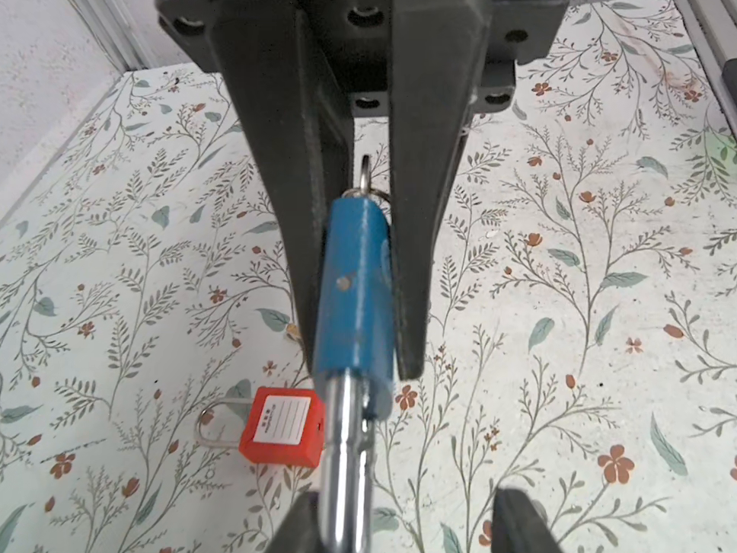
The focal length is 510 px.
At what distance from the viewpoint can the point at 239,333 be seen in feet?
1.30

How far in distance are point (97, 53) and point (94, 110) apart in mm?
124

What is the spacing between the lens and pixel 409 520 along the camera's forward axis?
0.941 feet

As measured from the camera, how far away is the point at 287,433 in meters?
0.32

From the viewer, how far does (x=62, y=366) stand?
1.407ft

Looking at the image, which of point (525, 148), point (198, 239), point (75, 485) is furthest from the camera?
point (198, 239)

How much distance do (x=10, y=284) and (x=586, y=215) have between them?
1.690 ft

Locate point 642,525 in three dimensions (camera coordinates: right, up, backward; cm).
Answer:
(13.5, -11.4, -25.3)

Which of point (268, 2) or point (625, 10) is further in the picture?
point (625, 10)

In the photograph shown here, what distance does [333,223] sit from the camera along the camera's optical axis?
110 millimetres

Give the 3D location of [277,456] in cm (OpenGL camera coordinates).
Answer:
(-5.2, -9.7, -31.7)

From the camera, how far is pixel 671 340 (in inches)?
11.76

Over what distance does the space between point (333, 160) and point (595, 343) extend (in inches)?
9.73

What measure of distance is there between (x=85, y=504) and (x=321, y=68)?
1.095 feet

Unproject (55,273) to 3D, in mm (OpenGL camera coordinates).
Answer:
(-284, 6, -499)

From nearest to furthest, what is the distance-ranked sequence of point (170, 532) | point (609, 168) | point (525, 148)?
1. point (170, 532)
2. point (609, 168)
3. point (525, 148)

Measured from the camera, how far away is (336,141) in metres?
0.13

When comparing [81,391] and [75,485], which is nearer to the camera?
[75,485]

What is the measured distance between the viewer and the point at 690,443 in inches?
10.45

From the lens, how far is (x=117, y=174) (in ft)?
1.88

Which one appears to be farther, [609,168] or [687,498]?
[609,168]

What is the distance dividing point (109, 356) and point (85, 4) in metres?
0.53

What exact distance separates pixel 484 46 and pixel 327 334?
0.208 ft
